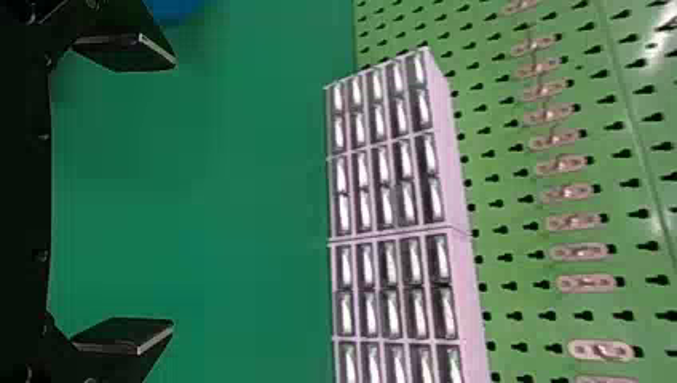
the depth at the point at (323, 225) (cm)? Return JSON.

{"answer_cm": 63.4}

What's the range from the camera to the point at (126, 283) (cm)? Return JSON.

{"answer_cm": 33.1}

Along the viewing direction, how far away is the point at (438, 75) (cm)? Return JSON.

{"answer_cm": 66.5}

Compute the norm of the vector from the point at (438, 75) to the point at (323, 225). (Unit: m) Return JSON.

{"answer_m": 0.364}

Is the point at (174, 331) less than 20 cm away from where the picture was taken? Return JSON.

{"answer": false}

